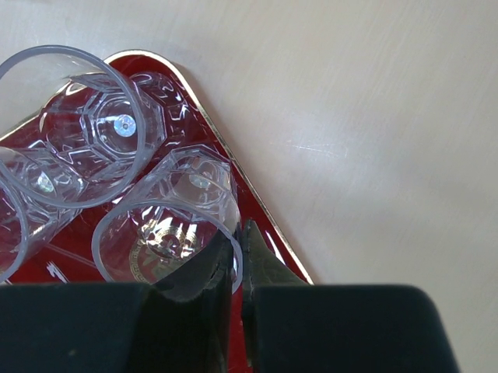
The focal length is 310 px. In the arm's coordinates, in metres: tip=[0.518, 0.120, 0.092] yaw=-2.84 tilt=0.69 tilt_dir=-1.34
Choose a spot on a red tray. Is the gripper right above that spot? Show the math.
Red tray: at (64, 260)
Going straight down, the gripper lands at: (238, 204)
Offset right in the picture ≈ -0.118 m
Offset up in the picture ≈ -0.038 m
Picture right, in the arm's axes = (cos(yaw), sin(yaw)) = (cos(-2.84), sin(-2.84)) = (-0.955, -0.297)
Picture up, in the arm's axes = (-sin(yaw), cos(yaw)) = (0.297, -0.955)
Move = offset right × picture right + offset up × picture up = -0.118 × (-0.955, -0.297) + (-0.038) × (0.297, -0.955) = (0.101, 0.071) m
Goal = tip + move = (0.518, 0.120) + (0.101, 0.071) = (0.619, 0.191) m
Distance to move = √(0.101² + 0.071²) = 0.123 m
Lined up (within 0.02 m)? 0.123 ≥ 0.02, so no
